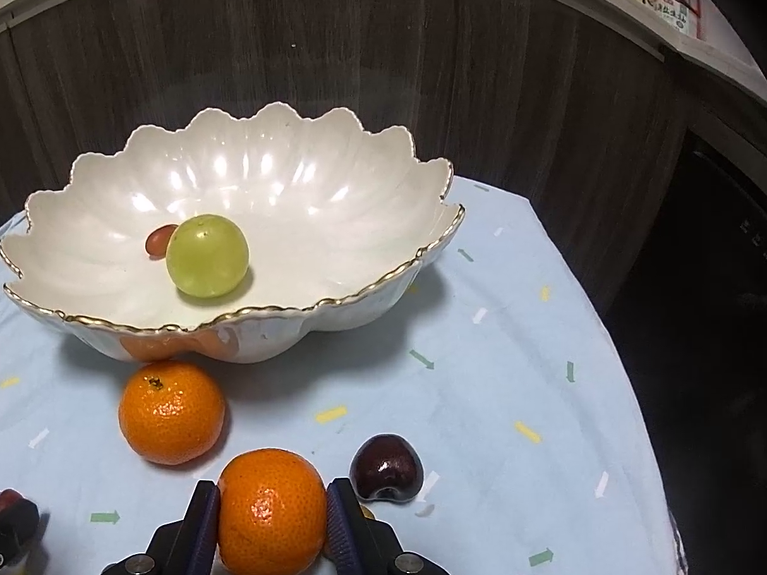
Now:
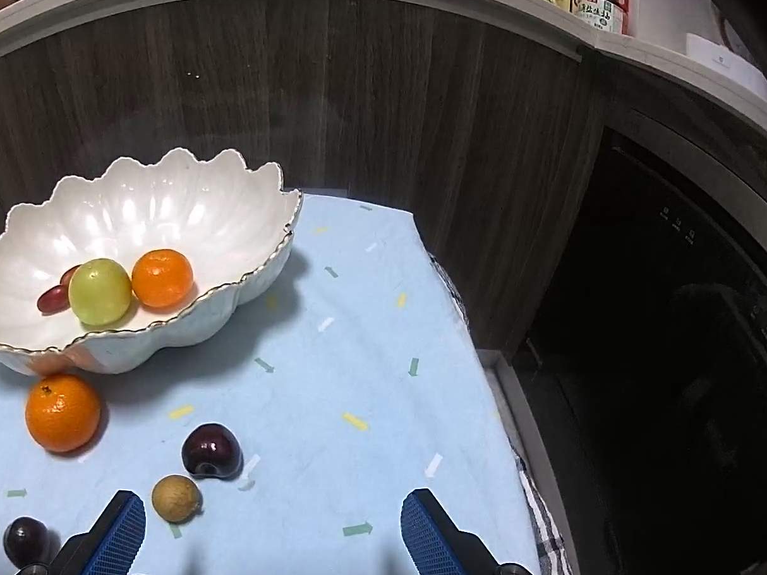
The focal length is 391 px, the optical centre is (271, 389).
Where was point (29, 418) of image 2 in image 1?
[126, 419]
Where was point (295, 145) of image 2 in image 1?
[386, 113]
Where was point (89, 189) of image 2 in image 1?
[170, 141]
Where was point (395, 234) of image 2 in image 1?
[520, 219]
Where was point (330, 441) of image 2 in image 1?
[508, 456]
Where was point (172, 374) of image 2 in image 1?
[313, 365]
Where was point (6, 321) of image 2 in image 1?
[76, 288]
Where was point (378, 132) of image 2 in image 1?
[473, 108]
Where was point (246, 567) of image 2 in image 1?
out of view
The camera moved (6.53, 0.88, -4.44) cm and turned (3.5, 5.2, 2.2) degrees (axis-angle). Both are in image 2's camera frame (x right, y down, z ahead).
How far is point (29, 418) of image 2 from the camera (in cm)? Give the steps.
Same point in image 1: (126, 419)
Lens distortion: too large to triangulate
Depth by eye ≈ 19.4 cm
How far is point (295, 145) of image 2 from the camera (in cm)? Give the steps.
Same point in image 1: (386, 113)
Lens distortion: too large to triangulate
Depth by eye ≈ 47.7 cm
